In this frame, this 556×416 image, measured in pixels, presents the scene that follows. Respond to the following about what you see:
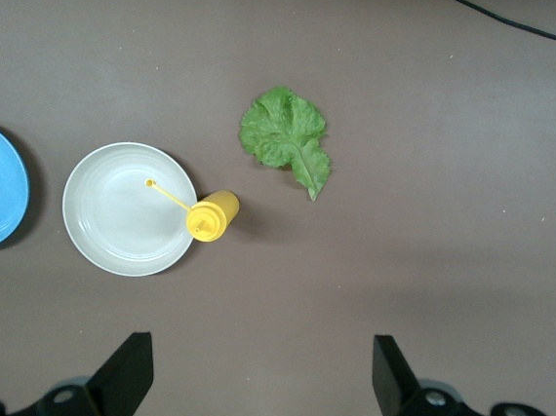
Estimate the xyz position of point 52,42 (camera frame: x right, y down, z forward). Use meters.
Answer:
(-0.326, -0.240, 0.551)

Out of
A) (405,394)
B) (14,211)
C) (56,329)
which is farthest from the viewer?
(56,329)

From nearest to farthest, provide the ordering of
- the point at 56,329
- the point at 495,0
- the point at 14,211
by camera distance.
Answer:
the point at 495,0 → the point at 14,211 → the point at 56,329

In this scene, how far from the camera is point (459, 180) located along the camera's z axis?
0.57 metres

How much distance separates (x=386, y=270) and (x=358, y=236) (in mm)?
72

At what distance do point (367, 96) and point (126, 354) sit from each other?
0.51m

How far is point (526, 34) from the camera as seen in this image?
538mm

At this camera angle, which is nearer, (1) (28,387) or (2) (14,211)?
(2) (14,211)

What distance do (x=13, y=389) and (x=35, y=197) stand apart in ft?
1.06

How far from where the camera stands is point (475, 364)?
610mm

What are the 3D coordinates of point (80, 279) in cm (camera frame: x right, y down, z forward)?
(-30.9, 11.2, 60.0)

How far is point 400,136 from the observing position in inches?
22.12

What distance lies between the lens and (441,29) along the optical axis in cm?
53.9

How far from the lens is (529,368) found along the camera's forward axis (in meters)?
0.61

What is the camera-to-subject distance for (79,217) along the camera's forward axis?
1.871ft

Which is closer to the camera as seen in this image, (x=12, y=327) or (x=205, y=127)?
(x=205, y=127)

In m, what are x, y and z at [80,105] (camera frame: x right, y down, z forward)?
(-0.291, -0.151, 0.563)

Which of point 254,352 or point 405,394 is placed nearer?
point 405,394

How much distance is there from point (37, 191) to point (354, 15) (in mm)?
541

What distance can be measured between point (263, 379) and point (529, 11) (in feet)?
2.28

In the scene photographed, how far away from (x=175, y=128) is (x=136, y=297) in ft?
0.90

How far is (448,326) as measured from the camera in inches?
23.68

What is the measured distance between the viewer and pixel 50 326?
0.61 meters
